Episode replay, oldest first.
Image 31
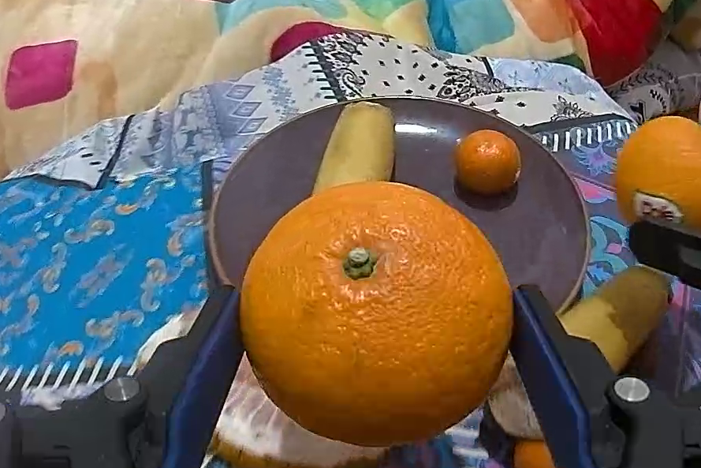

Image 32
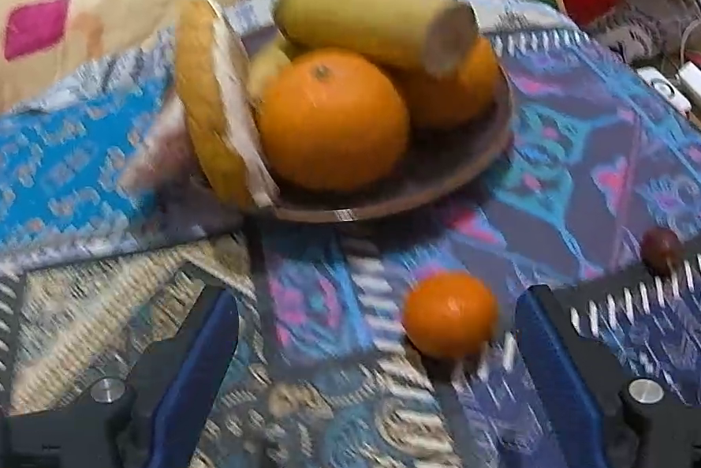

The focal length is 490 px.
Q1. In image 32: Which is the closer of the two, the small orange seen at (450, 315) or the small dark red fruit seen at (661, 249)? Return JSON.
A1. {"answer": "small orange"}

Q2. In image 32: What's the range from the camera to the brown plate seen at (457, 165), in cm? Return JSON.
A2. {"answer_cm": 22.4}

